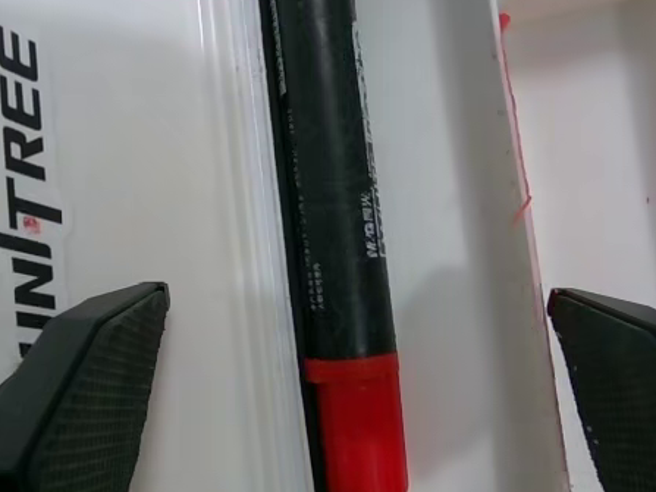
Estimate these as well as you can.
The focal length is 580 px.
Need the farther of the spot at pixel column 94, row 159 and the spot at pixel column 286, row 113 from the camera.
spot at pixel column 286, row 113
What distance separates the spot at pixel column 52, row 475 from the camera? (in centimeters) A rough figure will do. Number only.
6
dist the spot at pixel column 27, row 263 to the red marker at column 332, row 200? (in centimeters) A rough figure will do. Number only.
6
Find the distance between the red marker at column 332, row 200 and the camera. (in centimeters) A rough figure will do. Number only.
12
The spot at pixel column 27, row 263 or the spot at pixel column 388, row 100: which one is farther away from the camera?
spot at pixel column 388, row 100
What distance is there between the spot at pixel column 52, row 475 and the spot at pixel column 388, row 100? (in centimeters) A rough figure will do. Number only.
9
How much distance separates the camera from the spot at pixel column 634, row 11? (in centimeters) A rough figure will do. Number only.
11
